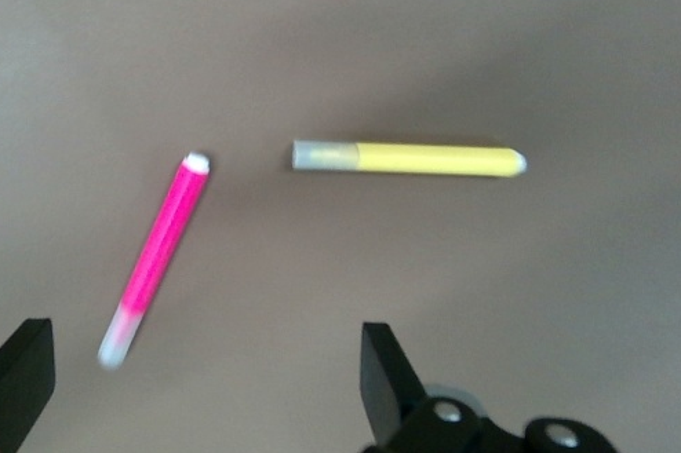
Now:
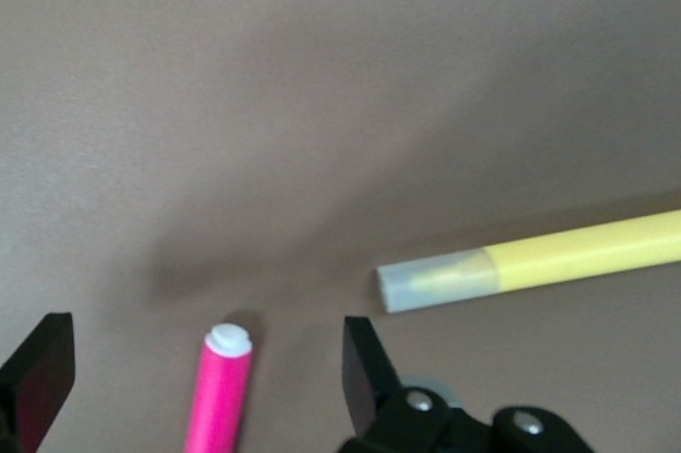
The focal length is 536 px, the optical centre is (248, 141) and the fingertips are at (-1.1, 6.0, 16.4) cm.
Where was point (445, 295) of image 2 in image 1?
[327, 165]
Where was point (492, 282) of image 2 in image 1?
[354, 163]
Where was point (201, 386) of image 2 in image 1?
[174, 188]
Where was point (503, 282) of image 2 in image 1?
[360, 164]
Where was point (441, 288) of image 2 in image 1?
[326, 160]
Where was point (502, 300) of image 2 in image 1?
[358, 177]
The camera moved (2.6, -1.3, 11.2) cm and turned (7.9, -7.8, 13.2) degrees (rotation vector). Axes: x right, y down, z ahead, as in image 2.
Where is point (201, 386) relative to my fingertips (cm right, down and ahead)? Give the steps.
Match in image 1: (174, 188)
Lens distortion: small
Corrected for the turn = (174, 188) rotated by (-7.9, 7.8, -13.2) degrees = (267, 270)
Disparity in y = 270 - 386 = -116 px
Pixels from centre = 270 - 141 = 129 px
Depth = (focal length · move down - pixels from centre · move ahead) / disparity = (536 · (-1.3) - 129 · 11.2) / (-116) = (-696.8 - 1444.8) / (-116) = -2141.6 / (-116) = 18.5 cm
Right of the camera = (x - centre x) · depth / focal length = (201 - 248) · 18.5 / 536 = -1.6 cm
Down from the camera = (y - centre y) · depth / focal length = (386 - 141) · 18.5 / 536 = 8.5 cm
From the fingertips = (right, down, depth) - fingertips = (-1.6, 8.5, 18.5) - (-1.1, 6.0, 16.4) = (-0.5, 2.5, 2.1) cm
Is that point where the fingertips would close? no
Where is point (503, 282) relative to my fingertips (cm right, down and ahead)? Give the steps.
Match in image 1: (360, 164)
Lens distortion: small
Corrected for the turn = (360, 164) rotated by (-7.9, 7.8, -13.2) degrees = (451, 204)
Disparity in y = 204 - 282 = -78 px
Pixels from centre = 204 - 141 = 63 px
Depth = (focal length · move down - pixels from centre · move ahead) / disparity = (536 · (-1.3) - 63 · 11.2) / (-78) = (-696.8 - 705.6) / (-78) = -1402.4 / (-78) = 18.0 cm
Right of the camera = (x - centre x) · depth / focal length = (503 - 248) · 18.0 / 536 = 8.6 cm
Down from the camera = (y - centre y) · depth / focal length = (282 - 141) · 18.0 / 536 = 4.7 cm
From the fingertips = (right, down, depth) - fingertips = (8.6, 4.7, 18.0) - (-1.1, 6.0, 16.4) = (9.7, -1.3, 1.6) cm
Is that point where the fingertips would close? no
